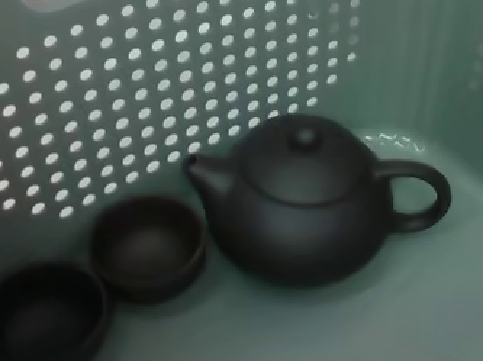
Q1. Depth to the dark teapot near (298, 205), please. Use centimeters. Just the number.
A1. 33.2

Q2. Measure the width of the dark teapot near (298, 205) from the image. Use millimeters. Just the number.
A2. 75

